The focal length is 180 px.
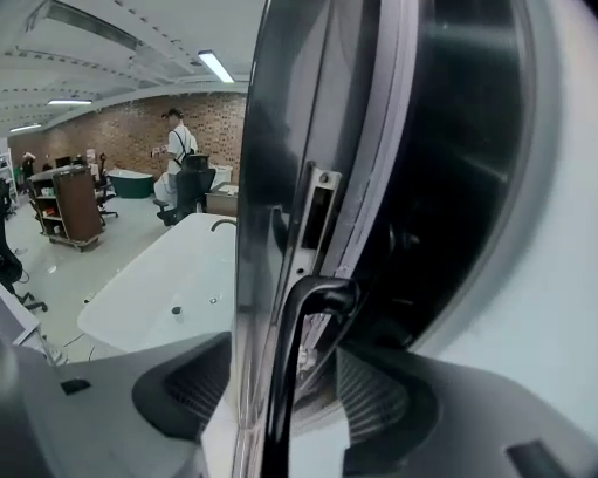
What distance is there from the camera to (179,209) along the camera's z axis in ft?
5.311

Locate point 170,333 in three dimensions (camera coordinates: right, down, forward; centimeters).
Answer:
(-82.2, 60.6, 86.3)

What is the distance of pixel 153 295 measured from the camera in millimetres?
937

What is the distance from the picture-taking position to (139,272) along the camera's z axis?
0.884 m

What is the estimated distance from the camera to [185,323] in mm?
950

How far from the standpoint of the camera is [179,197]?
1.562 m

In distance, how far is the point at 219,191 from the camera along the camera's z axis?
184.9 centimetres

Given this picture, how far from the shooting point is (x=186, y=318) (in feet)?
3.225

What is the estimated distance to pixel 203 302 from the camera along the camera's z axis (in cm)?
112.1

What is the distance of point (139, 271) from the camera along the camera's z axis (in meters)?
0.886

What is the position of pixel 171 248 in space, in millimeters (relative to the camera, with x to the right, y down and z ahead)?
(-1040, 71, 1218)
